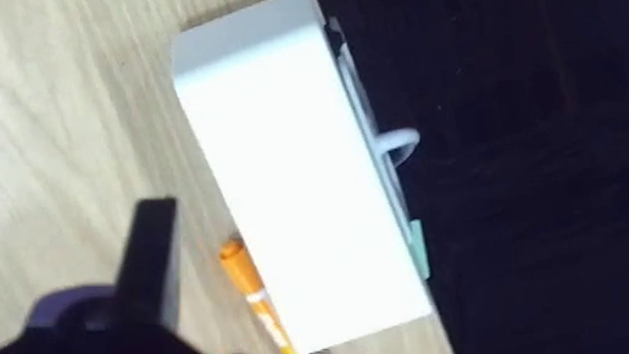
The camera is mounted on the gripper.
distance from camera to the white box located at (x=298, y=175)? ~1.4 feet.
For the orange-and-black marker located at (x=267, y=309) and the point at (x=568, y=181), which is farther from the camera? The point at (x=568, y=181).
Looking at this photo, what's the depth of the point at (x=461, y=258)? ~4.5 feet.
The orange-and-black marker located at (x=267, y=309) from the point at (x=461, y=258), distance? ~3.0 feet.
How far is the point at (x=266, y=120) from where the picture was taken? ~1.4 feet.
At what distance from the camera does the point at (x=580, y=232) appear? ~4.5 feet.
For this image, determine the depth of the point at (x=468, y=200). ~4.4 feet.
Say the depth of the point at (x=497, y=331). ~4.7 feet.
